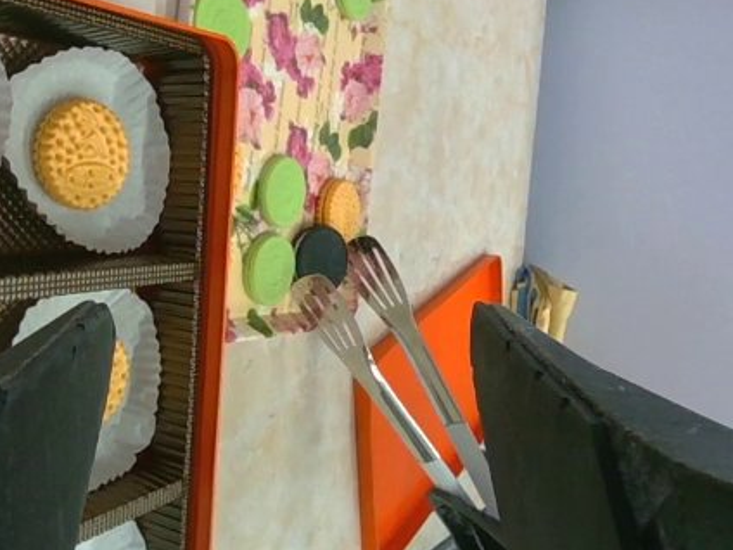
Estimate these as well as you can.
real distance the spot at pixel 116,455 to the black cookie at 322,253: 19.9 cm
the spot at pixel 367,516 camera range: 64.6 cm
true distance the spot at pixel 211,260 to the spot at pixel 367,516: 37.2 cm
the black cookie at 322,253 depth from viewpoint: 49.7 cm
